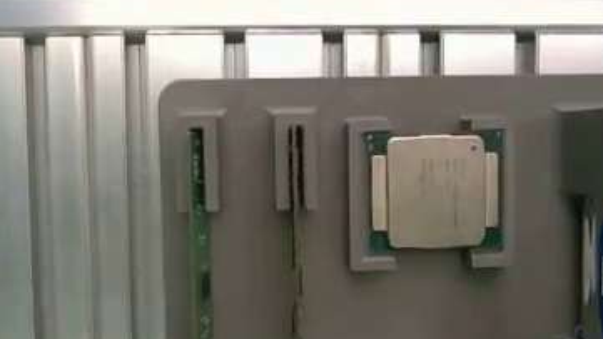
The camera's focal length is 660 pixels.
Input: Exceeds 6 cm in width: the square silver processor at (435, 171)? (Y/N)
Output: N
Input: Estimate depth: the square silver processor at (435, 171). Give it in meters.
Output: 0.250 m
